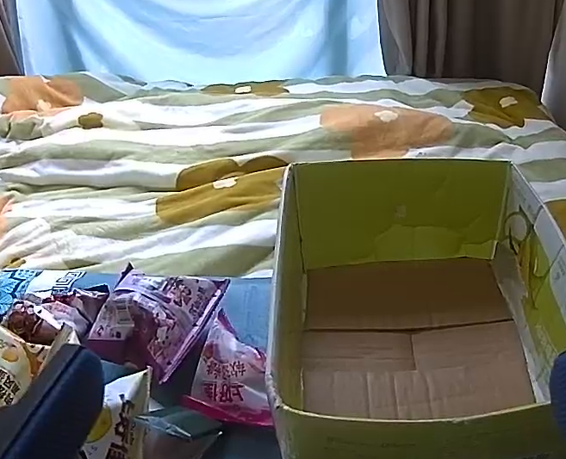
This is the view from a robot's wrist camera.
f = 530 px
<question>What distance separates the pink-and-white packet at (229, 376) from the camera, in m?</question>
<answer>I'd estimate 0.454 m.</answer>
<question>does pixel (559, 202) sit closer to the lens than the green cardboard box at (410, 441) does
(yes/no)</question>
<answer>No.</answer>
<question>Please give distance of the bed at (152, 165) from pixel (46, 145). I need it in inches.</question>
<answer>About 12.0 in.</answer>
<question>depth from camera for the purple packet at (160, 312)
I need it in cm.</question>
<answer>Approximately 48.5 cm.</answer>
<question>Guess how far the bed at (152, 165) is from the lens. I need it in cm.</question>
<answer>114.3 cm, roughly.</answer>
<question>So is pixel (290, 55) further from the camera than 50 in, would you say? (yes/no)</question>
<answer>Yes.</answer>
